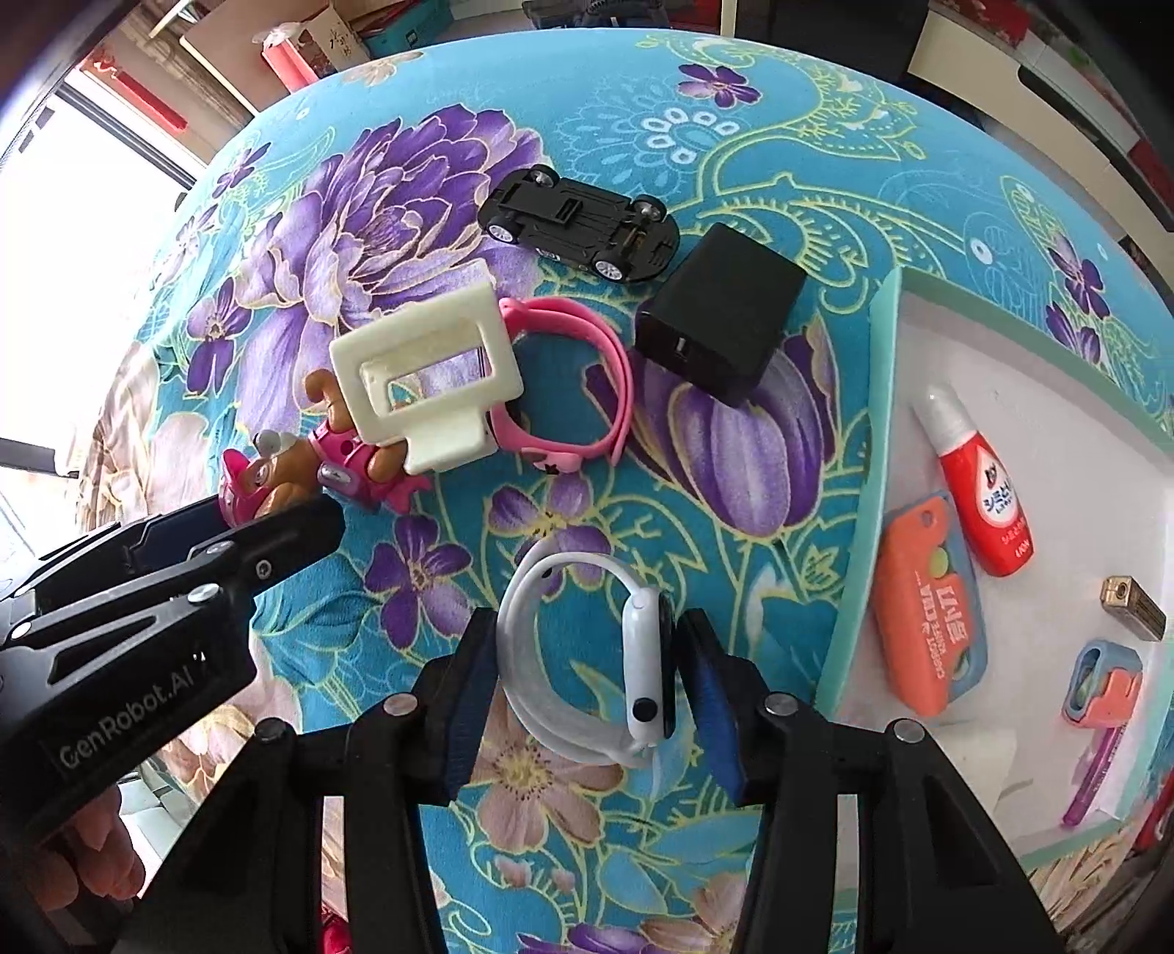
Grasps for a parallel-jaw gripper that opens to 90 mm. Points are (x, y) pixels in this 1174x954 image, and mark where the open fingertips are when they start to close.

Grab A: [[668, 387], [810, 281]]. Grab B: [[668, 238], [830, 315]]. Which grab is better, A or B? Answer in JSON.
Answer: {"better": "A", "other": "blocked"}

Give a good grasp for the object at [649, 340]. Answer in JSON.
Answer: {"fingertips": [[649, 274], [805, 360]]}

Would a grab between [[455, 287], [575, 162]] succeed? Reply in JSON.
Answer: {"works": true}

